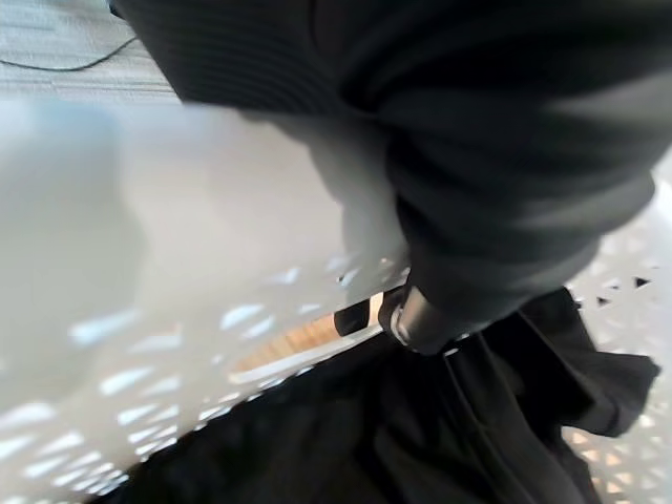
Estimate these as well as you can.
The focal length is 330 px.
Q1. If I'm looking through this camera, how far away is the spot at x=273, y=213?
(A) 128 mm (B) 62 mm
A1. (B) 62 mm

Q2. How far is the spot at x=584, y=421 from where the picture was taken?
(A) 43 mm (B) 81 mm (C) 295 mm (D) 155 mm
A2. (D) 155 mm

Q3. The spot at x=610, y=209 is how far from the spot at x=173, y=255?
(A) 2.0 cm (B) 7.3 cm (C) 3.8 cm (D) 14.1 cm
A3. (B) 7.3 cm

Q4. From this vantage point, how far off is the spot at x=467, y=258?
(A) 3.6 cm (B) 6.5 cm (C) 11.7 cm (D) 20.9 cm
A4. (B) 6.5 cm

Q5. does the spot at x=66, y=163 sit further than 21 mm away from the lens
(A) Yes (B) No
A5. (A) Yes

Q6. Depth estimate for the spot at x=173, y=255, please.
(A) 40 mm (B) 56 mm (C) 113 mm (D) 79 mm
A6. (B) 56 mm

